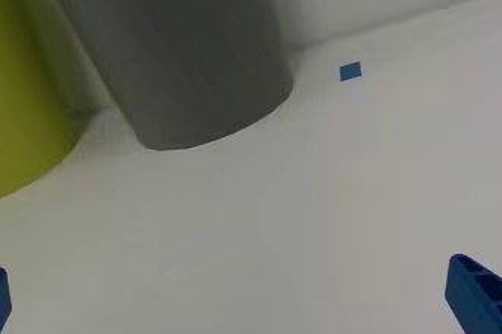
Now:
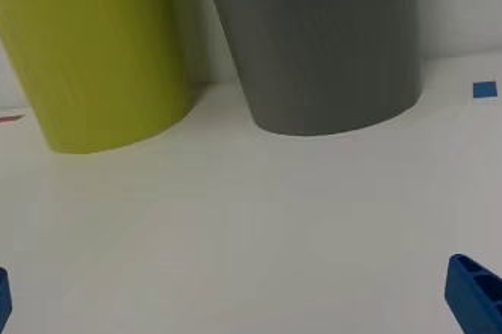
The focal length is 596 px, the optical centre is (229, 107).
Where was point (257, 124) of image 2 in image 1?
[143, 144]
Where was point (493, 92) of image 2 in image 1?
[358, 73]
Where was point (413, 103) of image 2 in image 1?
[287, 96]
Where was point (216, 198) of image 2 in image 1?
[111, 226]
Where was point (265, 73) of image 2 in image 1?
[140, 93]
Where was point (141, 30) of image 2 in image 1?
[8, 72]
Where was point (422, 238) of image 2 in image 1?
[308, 222]
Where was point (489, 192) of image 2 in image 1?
[363, 167]
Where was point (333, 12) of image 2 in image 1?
[193, 23]
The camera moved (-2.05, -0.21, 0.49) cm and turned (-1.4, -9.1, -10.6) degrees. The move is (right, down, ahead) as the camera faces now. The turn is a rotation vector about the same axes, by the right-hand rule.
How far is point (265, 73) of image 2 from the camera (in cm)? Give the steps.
Match in image 1: (140, 93)
Lens distortion: small
Without the rotation = (140, 93) rotated by (1.4, 9.1, 10.6) degrees = (240, 71)
Disparity in x = 240 - 265 = -25 px
Pixels from centre = 240 - 229 = 11 px
Depth = (focal length * move right - pixels from centre * move ahead) / disparity = (596 * (-2.05) - 11 * 0.49) / (-25) = (-1221.8 - 5.39) / (-25) = -1227.19 / (-25) = 49.1 cm
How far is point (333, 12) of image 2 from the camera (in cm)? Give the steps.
Match in image 1: (193, 23)
Lens distortion: small
Without the rotation = (193, 23) rotated by (1.4, 9.1, 10.6) degrees = (305, 11)
Disparity in x = 305 - 333 = -28 px
Pixels from centre = 305 - 229 = 76 px
Depth = (focal length * move right - pixels from centre * move ahead) / disparity = (596 * (-2.05) - 76 * 0.49) / (-28) = (-1221.8 - 37.24) / (-28) = -1259.04 / (-28) = 45.0 cm
